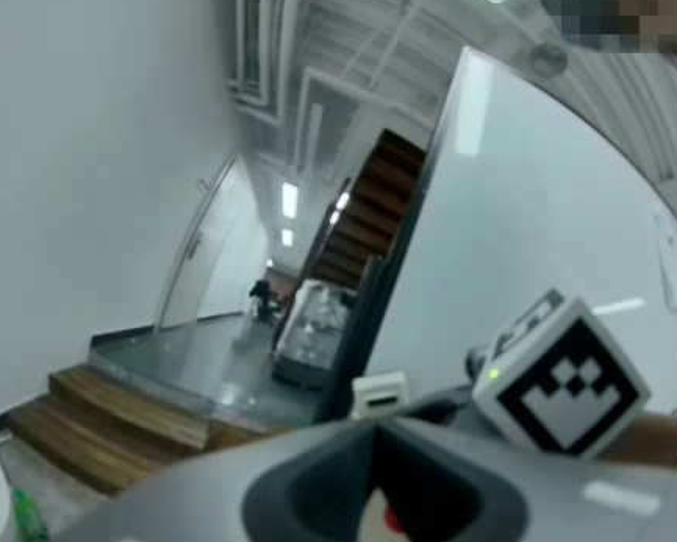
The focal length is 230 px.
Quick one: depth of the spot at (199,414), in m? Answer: 1.18 m.
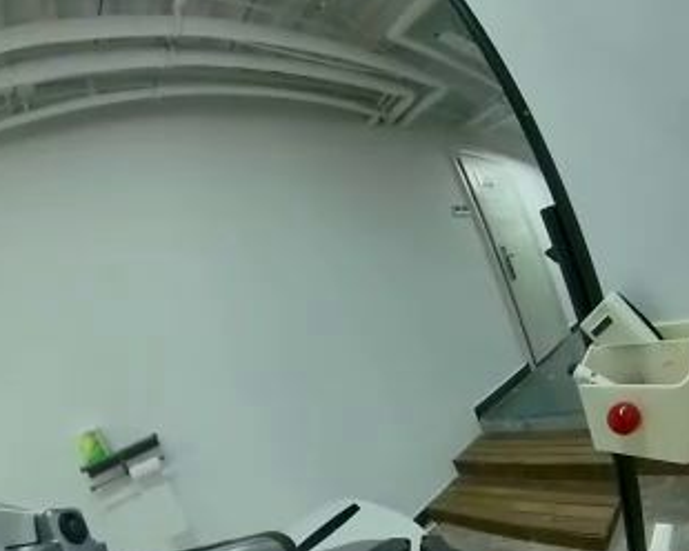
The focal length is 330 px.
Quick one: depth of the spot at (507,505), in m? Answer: 1.16 m.
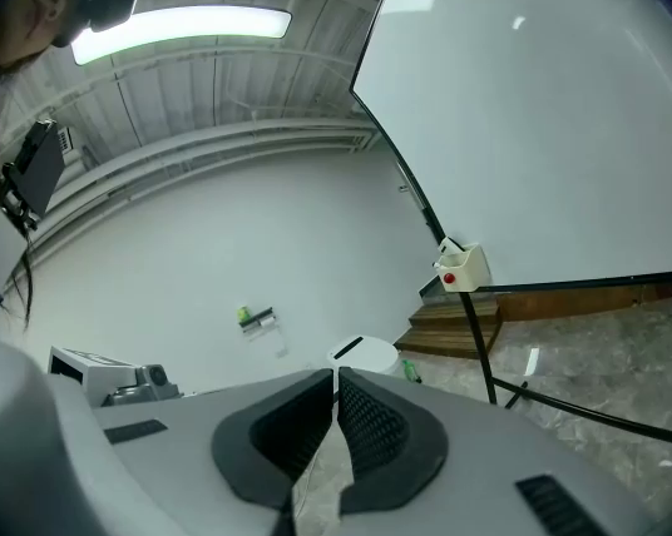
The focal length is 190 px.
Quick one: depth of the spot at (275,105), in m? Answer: 1.52 m.
